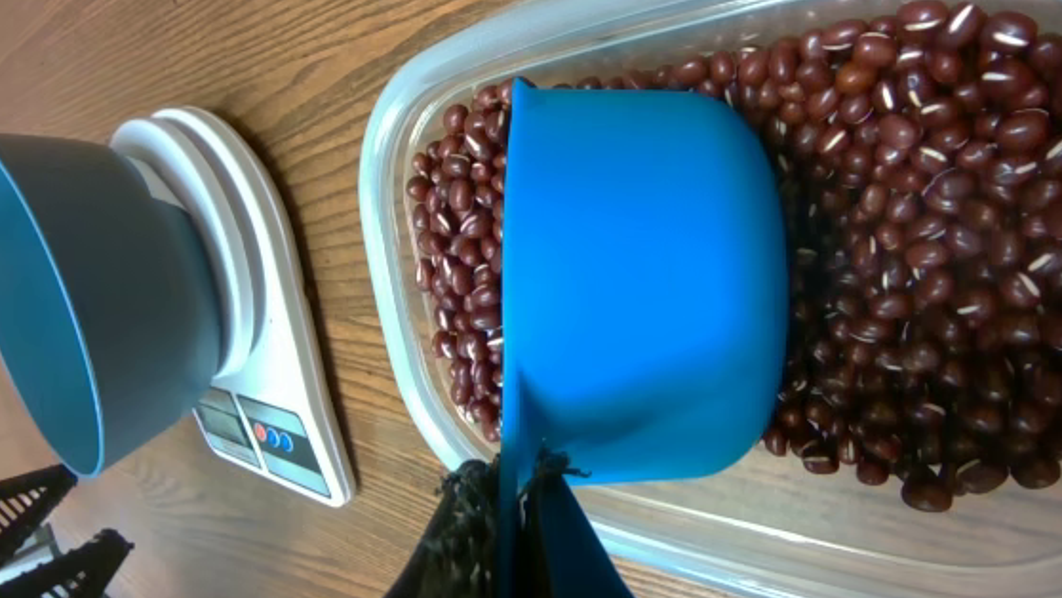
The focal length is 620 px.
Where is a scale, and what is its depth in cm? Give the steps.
Pixel: (267, 418)
Edge pixels: (176, 109), (294, 489)
Size in pixels = sqrt((294 - 176)^2 + (489 - 109)^2) = 398 px
True size ≈ 21.9 cm
Depth = focal length * true size / size in pixels = 620 * 21.9 / 398 = 34.1 cm
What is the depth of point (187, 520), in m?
0.534
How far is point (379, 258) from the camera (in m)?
0.160
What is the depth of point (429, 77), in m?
0.134
